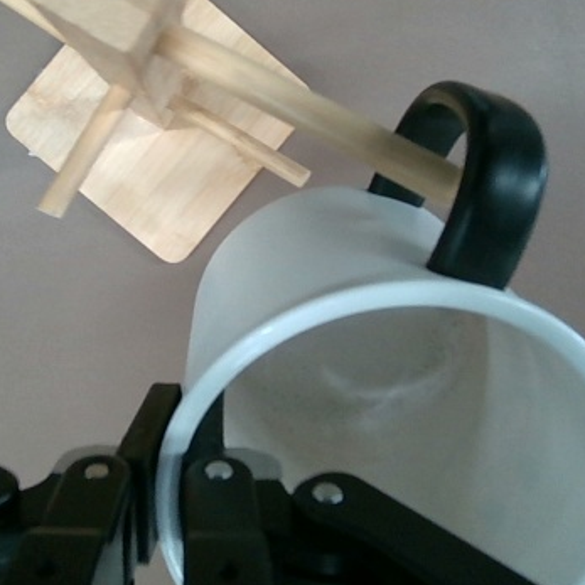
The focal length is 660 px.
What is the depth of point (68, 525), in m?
0.096
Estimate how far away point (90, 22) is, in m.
0.132
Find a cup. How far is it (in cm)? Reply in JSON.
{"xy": [363, 338], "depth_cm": 20.6}
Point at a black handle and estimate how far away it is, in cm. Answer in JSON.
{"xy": [483, 240], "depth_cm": 11.5}
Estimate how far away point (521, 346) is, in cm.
16.2
